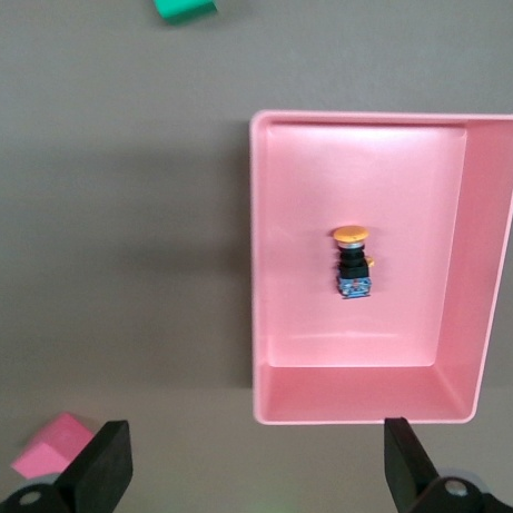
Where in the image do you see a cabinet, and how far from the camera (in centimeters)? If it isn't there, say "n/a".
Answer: n/a
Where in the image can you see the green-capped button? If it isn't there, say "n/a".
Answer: n/a
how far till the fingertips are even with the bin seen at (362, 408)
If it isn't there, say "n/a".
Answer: ~30.8 centimeters
